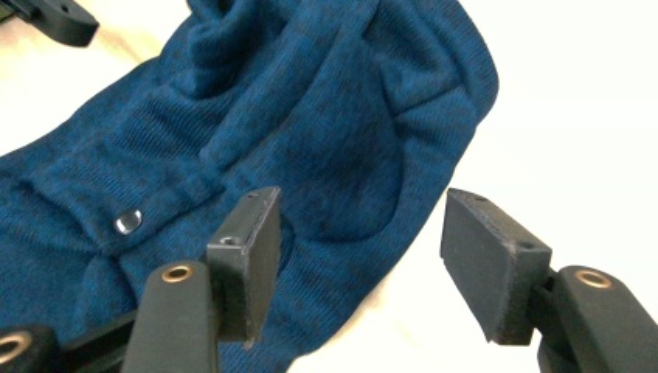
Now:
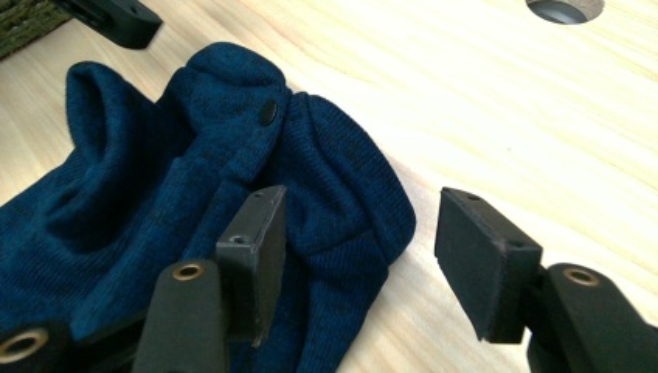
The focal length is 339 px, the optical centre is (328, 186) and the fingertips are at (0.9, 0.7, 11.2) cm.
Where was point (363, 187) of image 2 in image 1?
[458, 45]
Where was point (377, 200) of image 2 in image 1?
[470, 57]
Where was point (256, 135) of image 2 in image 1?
[357, 6]
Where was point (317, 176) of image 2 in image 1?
[415, 37]
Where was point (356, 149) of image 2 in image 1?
[452, 12]
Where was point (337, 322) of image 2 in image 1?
[431, 171]
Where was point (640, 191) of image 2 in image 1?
out of view
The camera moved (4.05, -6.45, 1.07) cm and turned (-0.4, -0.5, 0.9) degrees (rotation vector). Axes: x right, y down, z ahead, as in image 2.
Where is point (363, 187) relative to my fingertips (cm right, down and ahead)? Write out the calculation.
Match in image 1: (458, 45)
Lens distortion: small
Corrected for the turn = (458, 45) rotated by (0.4, 0.5, -0.9) degrees = (460, 40)
Shift in y = 40 - 187 = -147 px
Pixels from centre = 40 - 186 = -146 px
Depth = (focal length * move down - pixels from centre * move ahead) / shift = (339 * (-6.45) - (-146) * 1.07) / (-147) = (-2186.55 - (-156.22)) / (-147) = -2030.33 / (-147) = 13.8 cm
Right of the camera = (x - centre x) * depth / focal length = (363 - 328) * 13.8 / 339 = 1.4 cm
Down from the camera = (y - centre y) * depth / focal length = (187 - 186) * 13.8 / 339 = 0.0 cm
Offset = (right, down, depth) - fingertips = (1.4, 0.0, 13.8) - (0.9, 0.7, 11.2) = (0.5, -0.7, 2.6) cm
If I closed now, would that point be between the fingertips? no
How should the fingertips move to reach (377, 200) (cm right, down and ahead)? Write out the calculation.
Match in image 1: (470, 57)
Lens distortion: small
Corrected for the turn = (470, 57) rotated by (0.4, 0.5, -0.9) degrees = (472, 52)
Shift in y = 52 - 200 = -148 px
Pixels from centre = 52 - 186 = -134 px
Depth = (focal length * move down - pixels from centre * move ahead) / shift = (339 * (-6.45) - (-134) * 1.07) / (-148) = (-2186.55 - (-143.38)) / (-148) = -2043.17 / (-148) = 13.8 cm
Right of the camera = (x - centre x) * depth / focal length = (377 - 328) * 13.8 / 339 = 2.0 cm
Down from the camera = (y - centre y) * depth / focal length = (200 - 186) * 13.8 / 339 = 0.6 cm
Offset = (right, down, depth) - fingertips = (2.0, 0.6, 13.8) - (0.9, 0.7, 11.2) = (1.1, -0.1, 2.6) cm
If I closed now, would that point be between the fingertips? no
